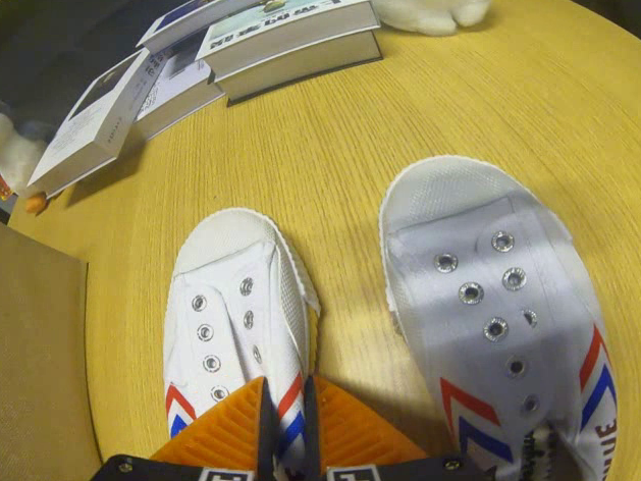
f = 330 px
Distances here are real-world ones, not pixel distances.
Euclidean the spot at pixel column 319, row 55–the spot at pixel column 263, row 323: 26.7 centimetres.
the spot at pixel column 428, row 467 distance to camera: 6.5 centimetres.
the spot at pixel column 77, row 183 z-depth: 38.1 centimetres.
the spot at pixel column 319, row 55 distance from viewpoint: 26.3 centimetres.
distance the spot at pixel column 428, row 467 to the spot at pixel column 499, row 231: 10.6 centimetres.
